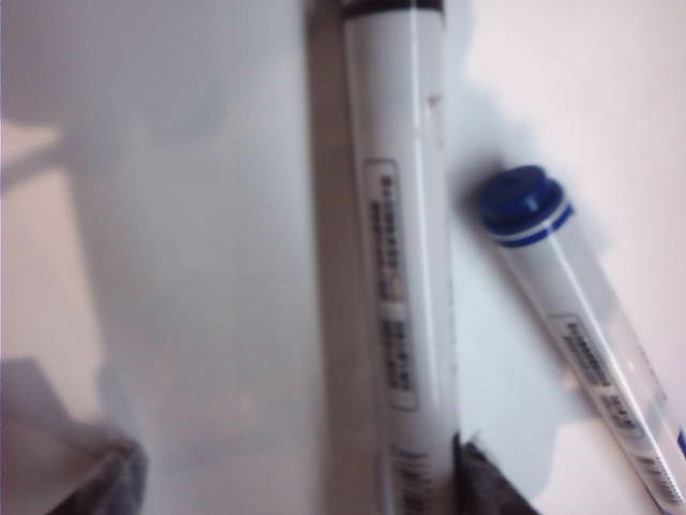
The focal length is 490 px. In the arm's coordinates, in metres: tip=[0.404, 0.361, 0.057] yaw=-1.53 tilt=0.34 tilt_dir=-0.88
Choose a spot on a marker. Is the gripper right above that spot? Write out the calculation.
Marker: at (393, 37)
Spot straight below the gripper: (296, 417)
Offset right in the picture ~ 0.014 m
Offset up in the picture ~ 0.073 m
Picture right, in the arm's axes = (cos(yaw), sin(yaw)) = (cos(-1.53), sin(-1.53)) = (0.041, -0.999)
Picture up, in the arm's axes = (-sin(yaw), cos(yaw)) = (0.999, 0.041)
Move = offset right * picture right + offset up * picture up = 0.014 * (0.041, -0.999) + 0.073 * (0.999, 0.041) = (0.074, -0.011) m
Goal = tip + move = (0.404, 0.361) + (0.074, -0.011) = (0.478, 0.350) m
Distance to move = sqrt(0.074**2 + (-0.011)**2) = 0.075 m
Lined up (within 0.02 m)? 0.075 >= 0.02, so no
